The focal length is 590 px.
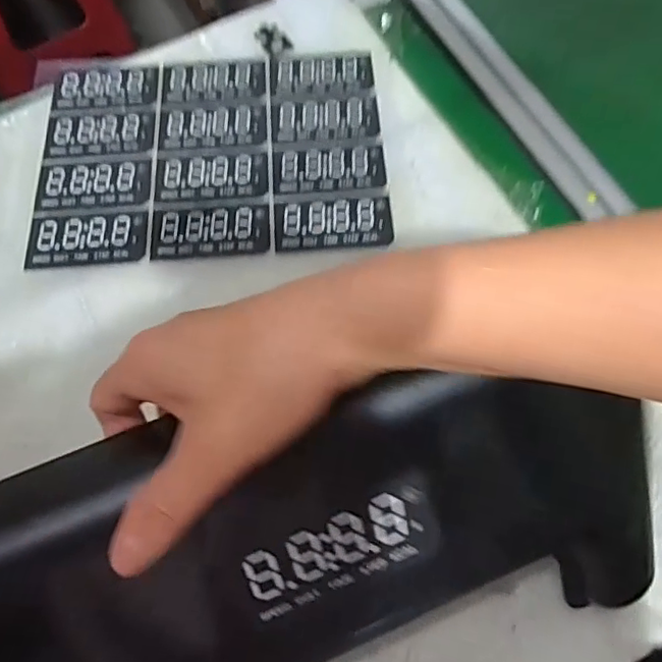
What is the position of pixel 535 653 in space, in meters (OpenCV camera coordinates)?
(0.119, 0.188, 0.346)

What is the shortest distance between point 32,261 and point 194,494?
325 mm

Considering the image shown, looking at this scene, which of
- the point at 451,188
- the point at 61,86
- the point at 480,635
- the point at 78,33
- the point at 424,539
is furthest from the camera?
the point at 78,33

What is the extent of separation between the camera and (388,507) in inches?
9.98

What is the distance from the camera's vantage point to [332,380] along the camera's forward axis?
0.202 meters

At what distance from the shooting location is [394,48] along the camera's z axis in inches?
21.60

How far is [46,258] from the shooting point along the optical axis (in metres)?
0.456

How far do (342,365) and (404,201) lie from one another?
0.300 metres

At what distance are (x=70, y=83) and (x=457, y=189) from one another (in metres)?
0.352

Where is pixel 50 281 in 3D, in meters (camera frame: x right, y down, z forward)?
(-0.212, -0.037, 0.449)

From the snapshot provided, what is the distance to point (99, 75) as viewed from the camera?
532mm

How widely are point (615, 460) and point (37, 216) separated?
44.0 centimetres

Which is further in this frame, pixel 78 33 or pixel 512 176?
pixel 78 33

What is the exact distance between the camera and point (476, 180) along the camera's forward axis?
478mm

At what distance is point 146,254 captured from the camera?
1.500 ft

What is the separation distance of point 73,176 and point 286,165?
0.572 feet

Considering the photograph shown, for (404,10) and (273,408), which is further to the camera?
(404,10)

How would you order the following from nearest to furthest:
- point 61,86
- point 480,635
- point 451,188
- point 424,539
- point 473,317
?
1. point 473,317
2. point 424,539
3. point 480,635
4. point 451,188
5. point 61,86

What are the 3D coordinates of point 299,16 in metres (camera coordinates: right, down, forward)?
(-0.029, -0.296, 0.560)

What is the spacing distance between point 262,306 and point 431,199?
11.63 inches

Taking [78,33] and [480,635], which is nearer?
[480,635]

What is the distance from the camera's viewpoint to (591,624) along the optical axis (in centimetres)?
34.8

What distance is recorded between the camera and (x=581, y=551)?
312mm
